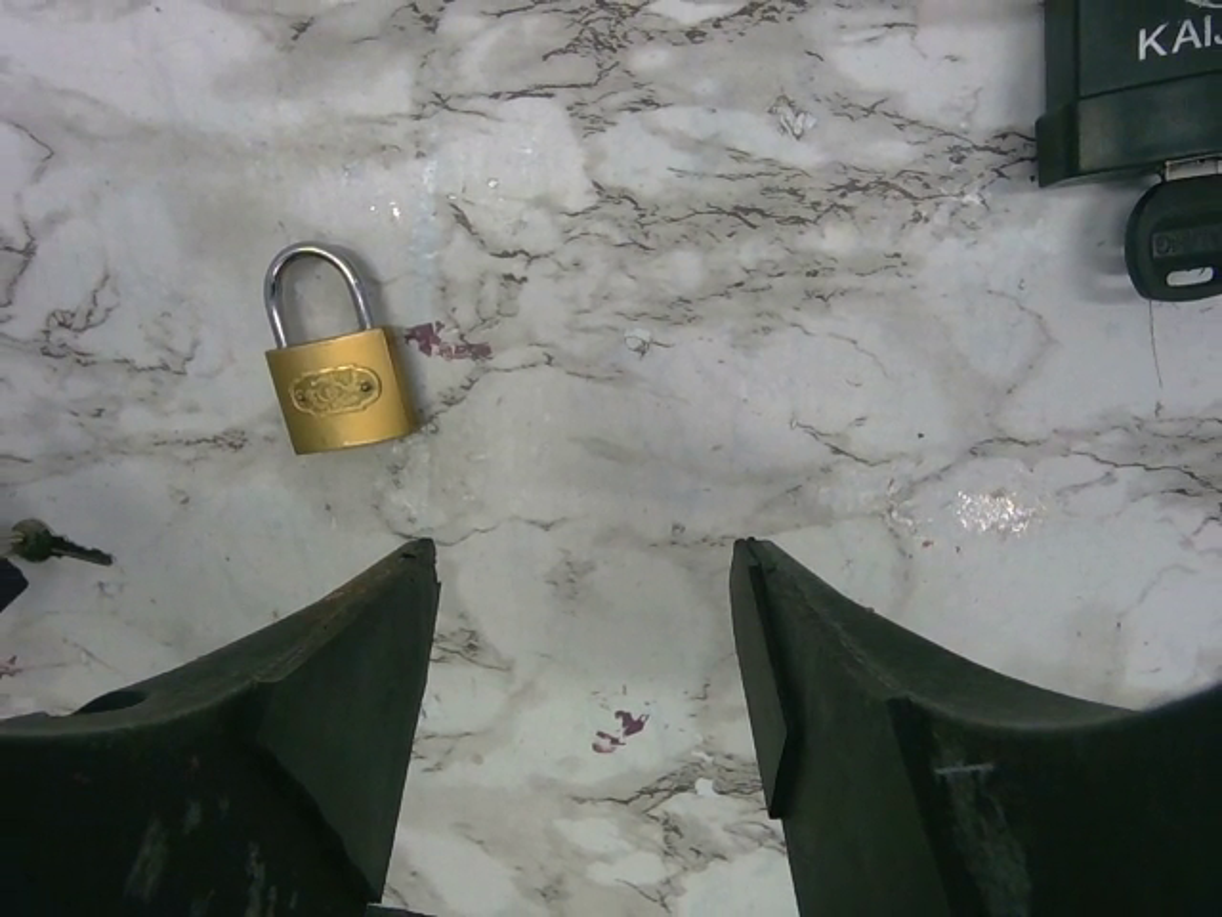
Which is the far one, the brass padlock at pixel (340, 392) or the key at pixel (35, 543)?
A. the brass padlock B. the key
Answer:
B
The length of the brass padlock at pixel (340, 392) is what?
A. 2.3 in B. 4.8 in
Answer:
A
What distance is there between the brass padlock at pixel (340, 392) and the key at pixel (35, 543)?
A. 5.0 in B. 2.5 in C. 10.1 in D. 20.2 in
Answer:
A
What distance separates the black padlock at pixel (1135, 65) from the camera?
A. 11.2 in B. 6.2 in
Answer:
B
